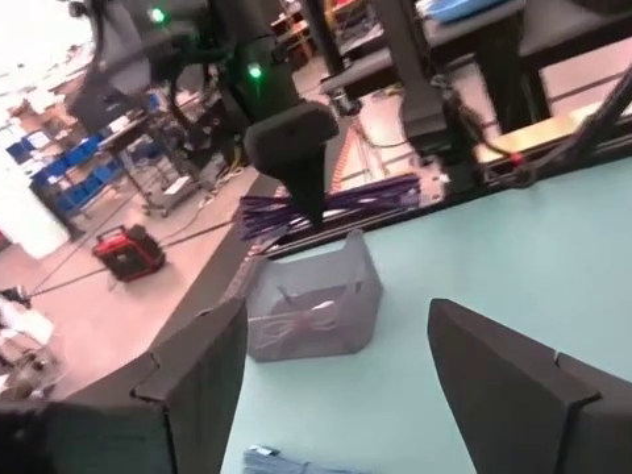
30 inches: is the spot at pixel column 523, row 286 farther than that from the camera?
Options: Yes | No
No

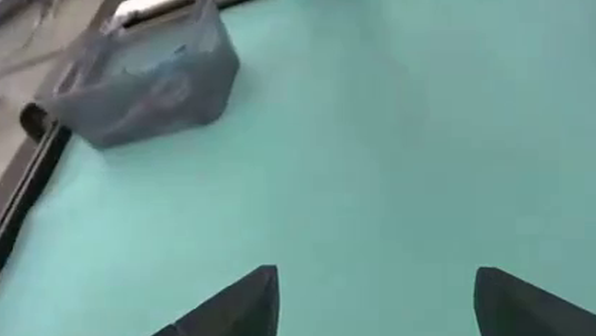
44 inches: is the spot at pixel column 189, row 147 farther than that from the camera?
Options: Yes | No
No

